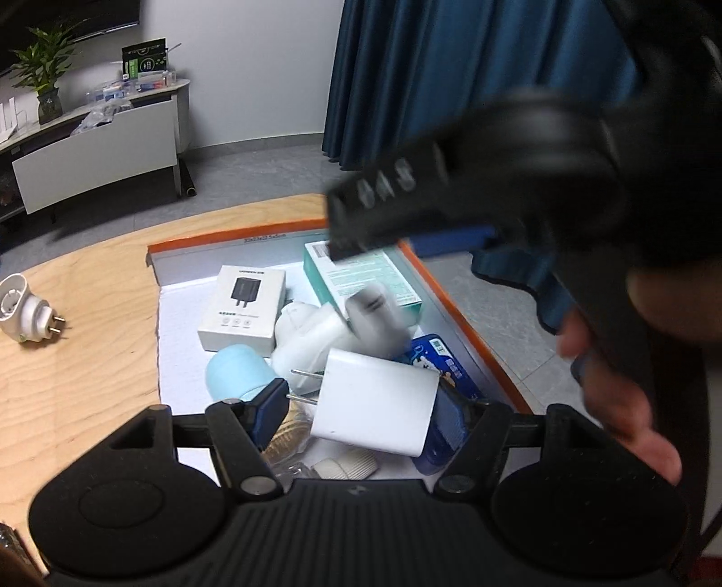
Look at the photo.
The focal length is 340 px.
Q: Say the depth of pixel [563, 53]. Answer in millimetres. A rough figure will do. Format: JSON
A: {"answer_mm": 512}
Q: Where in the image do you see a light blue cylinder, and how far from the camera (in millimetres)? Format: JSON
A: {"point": [235, 373], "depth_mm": 188}
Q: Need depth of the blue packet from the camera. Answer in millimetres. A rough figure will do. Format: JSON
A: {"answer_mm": 230}
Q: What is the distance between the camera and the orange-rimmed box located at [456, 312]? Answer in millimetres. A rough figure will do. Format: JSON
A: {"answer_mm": 253}
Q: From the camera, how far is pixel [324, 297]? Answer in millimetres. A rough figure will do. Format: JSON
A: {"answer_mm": 279}
